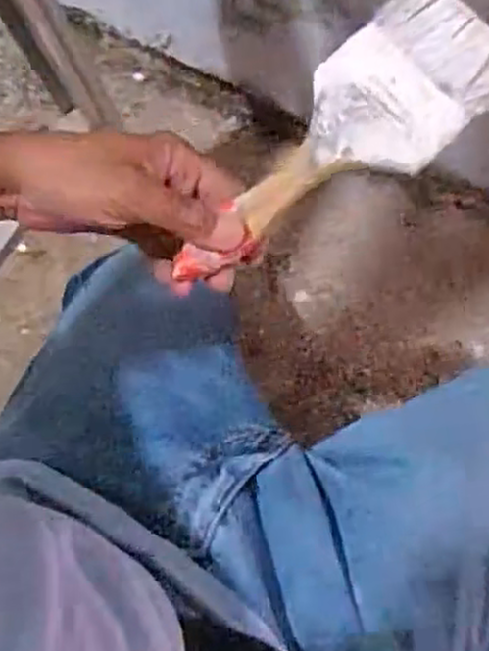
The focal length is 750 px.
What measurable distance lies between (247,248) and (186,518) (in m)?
0.195

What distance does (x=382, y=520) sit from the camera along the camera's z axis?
0.480 metres

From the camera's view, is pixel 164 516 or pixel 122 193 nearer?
pixel 122 193

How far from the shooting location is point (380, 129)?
37.6 cm

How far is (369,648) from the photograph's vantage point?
1.433 feet

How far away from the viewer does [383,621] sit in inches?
17.40

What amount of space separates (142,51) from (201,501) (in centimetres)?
63.9

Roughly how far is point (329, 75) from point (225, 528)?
0.905ft

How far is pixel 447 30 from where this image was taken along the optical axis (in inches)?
15.19

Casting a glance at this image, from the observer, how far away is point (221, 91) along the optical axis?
0.940 meters

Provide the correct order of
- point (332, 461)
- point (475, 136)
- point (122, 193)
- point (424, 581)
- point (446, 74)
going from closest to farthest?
point (122, 193)
point (446, 74)
point (424, 581)
point (332, 461)
point (475, 136)

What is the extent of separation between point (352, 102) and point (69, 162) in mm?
146

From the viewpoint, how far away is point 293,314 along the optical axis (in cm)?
86.5

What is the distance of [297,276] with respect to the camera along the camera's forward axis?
0.867 meters

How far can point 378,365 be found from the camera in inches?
34.08

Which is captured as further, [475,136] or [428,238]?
[428,238]

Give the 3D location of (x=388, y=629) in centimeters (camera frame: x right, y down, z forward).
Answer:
(8.1, 17.3, 44.0)

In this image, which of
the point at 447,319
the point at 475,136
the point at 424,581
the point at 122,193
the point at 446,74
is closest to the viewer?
the point at 122,193

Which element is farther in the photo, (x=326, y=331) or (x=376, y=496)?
(x=326, y=331)

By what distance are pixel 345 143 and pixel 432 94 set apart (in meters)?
0.052

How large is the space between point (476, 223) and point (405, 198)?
0.085 m

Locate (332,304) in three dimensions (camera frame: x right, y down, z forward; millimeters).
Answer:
(100, -24, 862)

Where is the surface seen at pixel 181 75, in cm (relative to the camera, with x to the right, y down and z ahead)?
(-8.0, -31.7, 93.4)
